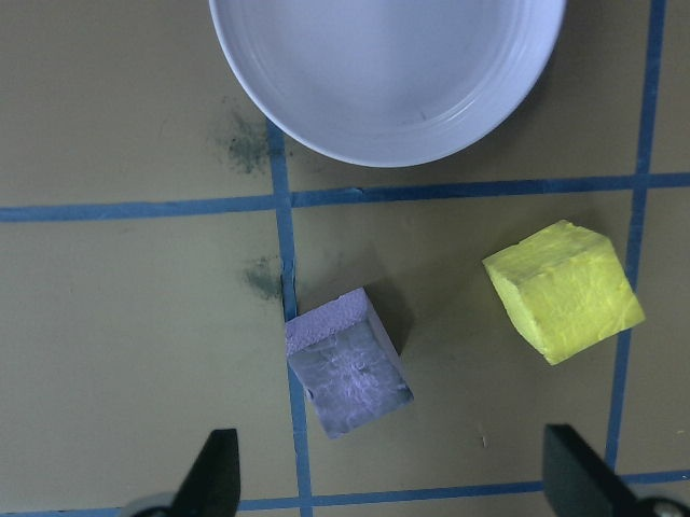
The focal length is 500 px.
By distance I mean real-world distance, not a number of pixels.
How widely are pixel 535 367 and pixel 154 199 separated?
0.291 metres

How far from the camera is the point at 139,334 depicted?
1.134ft

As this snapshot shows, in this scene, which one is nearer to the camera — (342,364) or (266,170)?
(342,364)

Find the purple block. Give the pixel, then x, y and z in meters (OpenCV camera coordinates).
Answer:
(347, 362), at (-0.002, 0.063, 0.295)

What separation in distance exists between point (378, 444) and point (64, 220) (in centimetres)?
27.1

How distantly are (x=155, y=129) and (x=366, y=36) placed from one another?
0.142 metres

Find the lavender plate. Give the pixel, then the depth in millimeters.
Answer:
[388,77], 307 millimeters

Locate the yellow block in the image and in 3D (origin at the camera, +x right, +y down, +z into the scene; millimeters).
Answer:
[563, 290], at (123, 20, 288)

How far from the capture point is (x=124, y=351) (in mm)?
348

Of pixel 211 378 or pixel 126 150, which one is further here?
pixel 211 378

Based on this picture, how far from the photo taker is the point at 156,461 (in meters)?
0.372

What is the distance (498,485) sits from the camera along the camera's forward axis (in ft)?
1.283

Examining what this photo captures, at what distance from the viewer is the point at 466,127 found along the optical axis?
303 mm

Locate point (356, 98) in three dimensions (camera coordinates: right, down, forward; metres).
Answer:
(0.003, -0.097, 0.309)

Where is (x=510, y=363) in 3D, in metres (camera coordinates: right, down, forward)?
(0.116, 0.079, 0.364)

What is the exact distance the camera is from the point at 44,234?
0.325 m

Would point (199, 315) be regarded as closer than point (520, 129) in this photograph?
No

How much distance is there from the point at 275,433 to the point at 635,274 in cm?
28.4

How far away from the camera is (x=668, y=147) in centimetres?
32.8

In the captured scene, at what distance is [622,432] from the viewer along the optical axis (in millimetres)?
383
